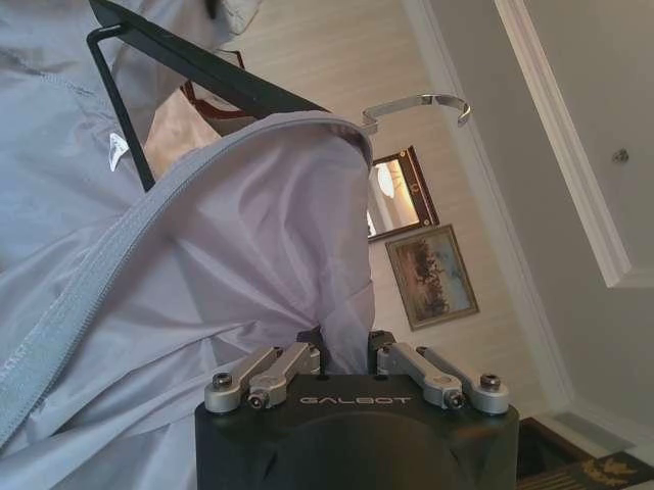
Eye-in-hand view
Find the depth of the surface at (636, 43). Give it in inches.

About 78.5 in

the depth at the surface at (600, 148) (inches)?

About 95.4 in

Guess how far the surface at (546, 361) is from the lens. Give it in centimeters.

About 345.2 cm

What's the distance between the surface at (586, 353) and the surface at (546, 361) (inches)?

About 17.8 in

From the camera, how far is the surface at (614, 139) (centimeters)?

About 229.9 cm

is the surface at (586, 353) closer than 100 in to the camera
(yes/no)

No

